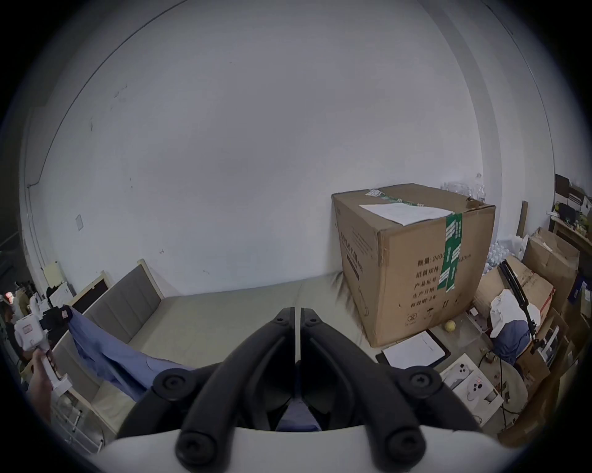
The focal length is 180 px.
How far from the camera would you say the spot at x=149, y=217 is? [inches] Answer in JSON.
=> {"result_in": 38.9}
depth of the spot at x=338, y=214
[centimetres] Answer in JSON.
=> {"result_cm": 89.4}
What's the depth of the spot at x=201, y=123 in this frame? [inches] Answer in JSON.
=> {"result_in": 31.0}
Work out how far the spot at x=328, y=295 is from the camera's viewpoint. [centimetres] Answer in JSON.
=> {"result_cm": 93.0}
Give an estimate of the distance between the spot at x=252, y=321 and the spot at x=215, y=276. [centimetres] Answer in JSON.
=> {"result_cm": 48.9}
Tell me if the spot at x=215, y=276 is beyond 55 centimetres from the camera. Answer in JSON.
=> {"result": true}
